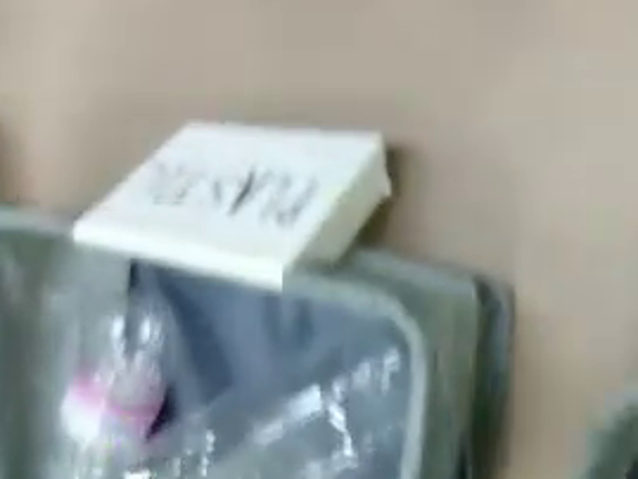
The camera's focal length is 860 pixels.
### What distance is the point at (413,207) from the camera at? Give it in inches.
17.3 in

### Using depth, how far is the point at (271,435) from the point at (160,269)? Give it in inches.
4.7 in

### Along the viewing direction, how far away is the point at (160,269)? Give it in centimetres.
51.3 cm

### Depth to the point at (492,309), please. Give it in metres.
0.410 m

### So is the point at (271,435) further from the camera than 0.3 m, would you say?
yes

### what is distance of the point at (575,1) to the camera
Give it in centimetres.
39.7 cm

